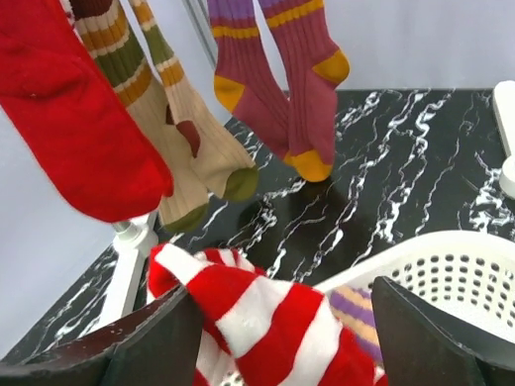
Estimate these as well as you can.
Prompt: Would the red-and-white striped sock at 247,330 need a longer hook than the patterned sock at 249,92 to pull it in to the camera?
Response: no

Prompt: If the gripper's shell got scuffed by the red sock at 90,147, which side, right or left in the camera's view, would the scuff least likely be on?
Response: right

